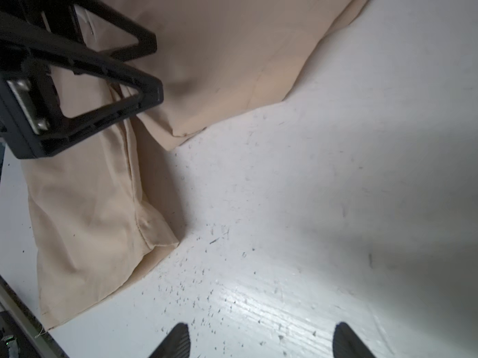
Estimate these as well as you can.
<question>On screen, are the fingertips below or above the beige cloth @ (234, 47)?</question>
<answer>Below.</answer>
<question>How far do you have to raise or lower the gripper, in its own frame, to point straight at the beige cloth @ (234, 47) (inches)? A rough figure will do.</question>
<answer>4 inches up.</answer>
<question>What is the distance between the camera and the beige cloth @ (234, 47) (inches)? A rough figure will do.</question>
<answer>8 inches.</answer>
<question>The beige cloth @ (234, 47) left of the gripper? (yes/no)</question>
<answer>Yes.</answer>
